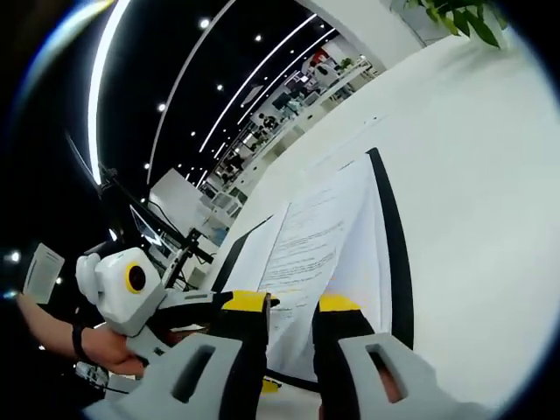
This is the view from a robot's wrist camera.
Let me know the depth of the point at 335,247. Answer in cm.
18.8 centimetres

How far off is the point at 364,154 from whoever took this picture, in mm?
279 millimetres

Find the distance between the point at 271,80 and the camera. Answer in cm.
518.9 centimetres

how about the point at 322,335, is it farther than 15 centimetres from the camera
No

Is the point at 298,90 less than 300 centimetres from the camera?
No

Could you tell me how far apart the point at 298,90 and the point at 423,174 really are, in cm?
521.8 centimetres

